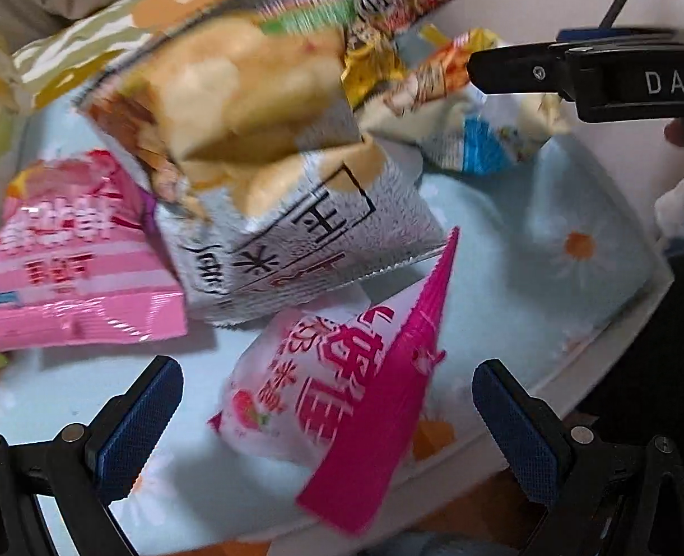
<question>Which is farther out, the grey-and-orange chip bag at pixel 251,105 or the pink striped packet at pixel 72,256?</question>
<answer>the pink striped packet</answer>
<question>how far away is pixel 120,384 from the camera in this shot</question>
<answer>about 13.8 cm</answer>
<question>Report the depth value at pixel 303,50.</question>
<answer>about 8.0 cm</answer>
